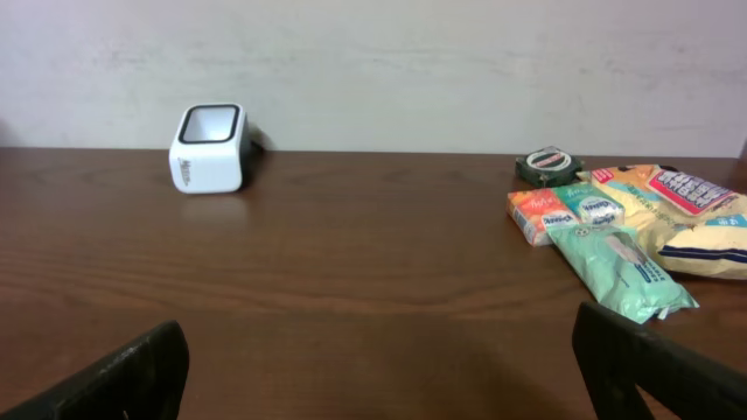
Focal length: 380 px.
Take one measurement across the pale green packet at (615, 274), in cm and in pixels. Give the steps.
Real size ≈ 5.8 cm
Edge pixels: (593, 294), (643, 252)
Apparent size = √((643 - 593)² + (294 - 252)²) = 65 px
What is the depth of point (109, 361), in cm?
7.0
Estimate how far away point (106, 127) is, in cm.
61.1
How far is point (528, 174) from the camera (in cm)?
50.6
